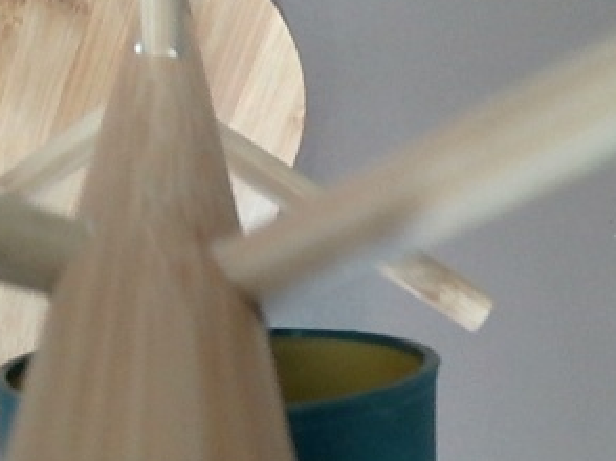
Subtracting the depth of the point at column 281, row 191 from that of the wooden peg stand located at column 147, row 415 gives -154 mm.
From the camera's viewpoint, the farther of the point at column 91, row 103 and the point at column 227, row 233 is the point at column 91, row 103.
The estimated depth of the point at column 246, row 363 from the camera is 64 mm.
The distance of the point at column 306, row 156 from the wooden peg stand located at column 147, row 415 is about 291 mm.
